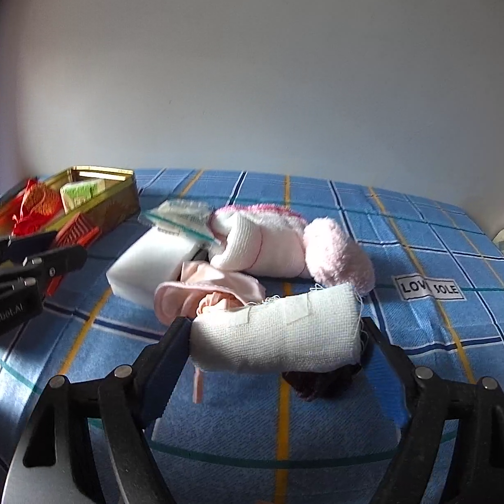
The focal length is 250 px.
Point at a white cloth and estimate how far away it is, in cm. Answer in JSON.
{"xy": [311, 332], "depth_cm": 9.4}
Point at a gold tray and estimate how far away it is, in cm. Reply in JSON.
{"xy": [117, 202], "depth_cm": 26.6}
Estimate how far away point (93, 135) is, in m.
0.398
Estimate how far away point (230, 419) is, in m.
0.122
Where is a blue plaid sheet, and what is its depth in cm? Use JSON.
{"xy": [254, 443], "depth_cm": 11.1}
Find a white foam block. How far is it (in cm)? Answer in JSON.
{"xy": [153, 261], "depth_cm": 19.2}
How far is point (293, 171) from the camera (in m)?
0.447
